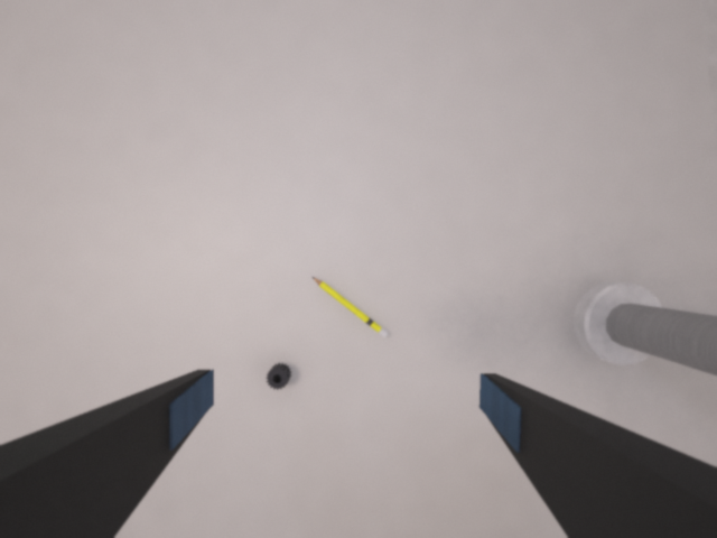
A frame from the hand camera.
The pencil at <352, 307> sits 35.7 cm from the camera.
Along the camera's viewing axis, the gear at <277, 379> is 35.4 cm out.
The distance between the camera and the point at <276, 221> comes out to 36.0 cm.
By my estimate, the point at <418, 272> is 36.6 cm from the camera.
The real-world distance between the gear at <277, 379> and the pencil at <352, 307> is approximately 11.2 cm.
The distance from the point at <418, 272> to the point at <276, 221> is 16.7 cm.
